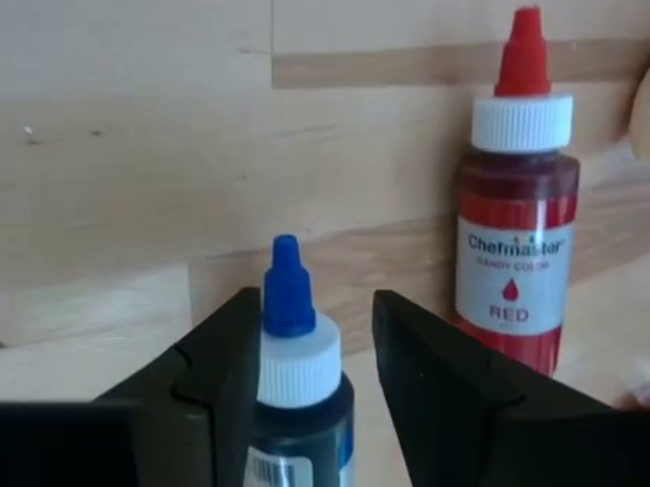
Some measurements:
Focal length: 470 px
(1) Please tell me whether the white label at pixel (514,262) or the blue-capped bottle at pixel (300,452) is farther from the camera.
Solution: The white label.
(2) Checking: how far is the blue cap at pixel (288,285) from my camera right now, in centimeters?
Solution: 11.6 cm from the camera.
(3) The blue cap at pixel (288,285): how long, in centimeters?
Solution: Probably 2.5 cm.
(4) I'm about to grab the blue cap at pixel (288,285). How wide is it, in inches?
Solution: Close to 0.4 in.
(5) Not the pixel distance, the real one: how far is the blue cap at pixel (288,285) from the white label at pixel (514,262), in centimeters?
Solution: It comes to 7.7 cm.
